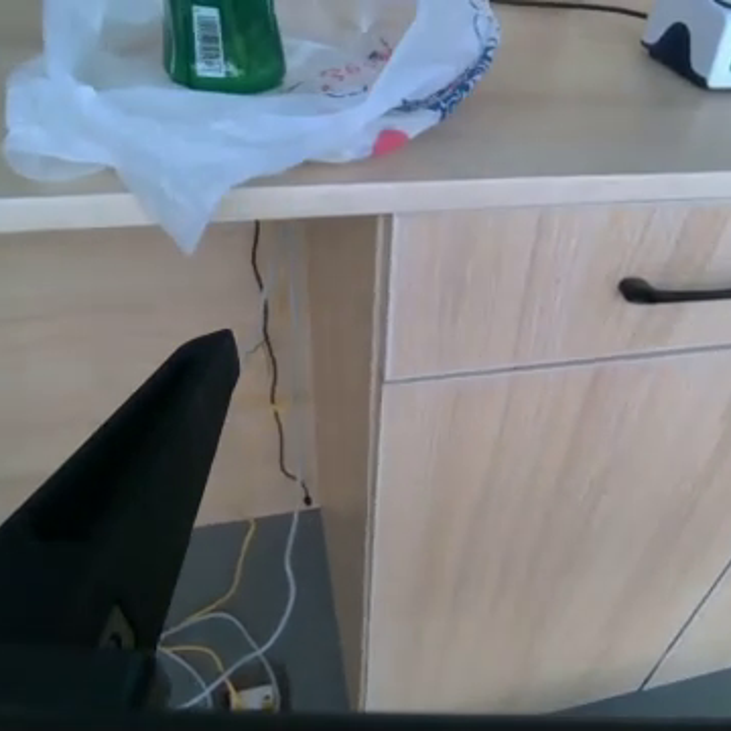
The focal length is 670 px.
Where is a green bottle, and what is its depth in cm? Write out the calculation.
Position in the image: (226, 57)
Edges: (165, 46), (281, 46)
Apparent span = 281 - 165 = 116 px
True span: about 6.2 cm
Depth = focal length * true span / apparent span = 670 * 6.2 / 116 = 35.8 cm
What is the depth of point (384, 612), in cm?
65.8
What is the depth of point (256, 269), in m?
0.855
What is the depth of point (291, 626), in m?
1.082
